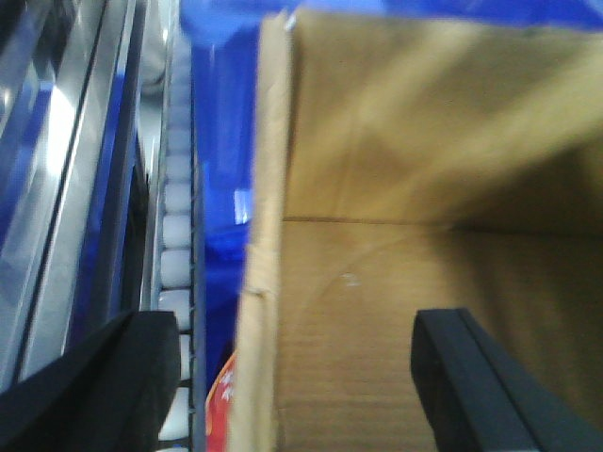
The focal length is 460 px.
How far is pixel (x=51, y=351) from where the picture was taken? 278 millimetres
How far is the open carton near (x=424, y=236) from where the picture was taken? 406 millimetres
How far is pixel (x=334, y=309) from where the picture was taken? 356 millimetres
